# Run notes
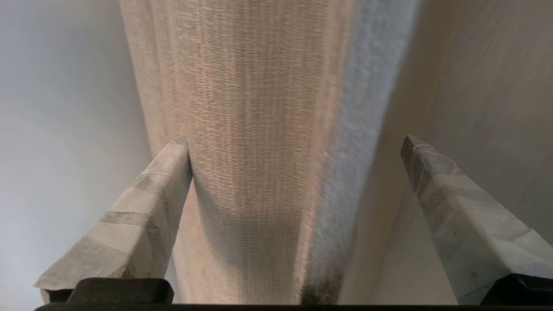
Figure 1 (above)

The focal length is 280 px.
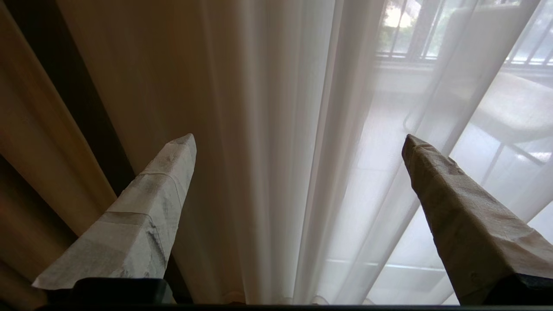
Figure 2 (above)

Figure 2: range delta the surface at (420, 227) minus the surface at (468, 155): 11.1 centimetres
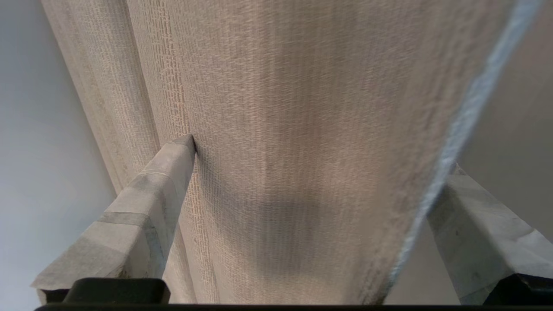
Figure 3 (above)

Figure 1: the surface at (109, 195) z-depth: 51.7 centimetres
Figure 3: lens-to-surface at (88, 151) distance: 43.9 centimetres
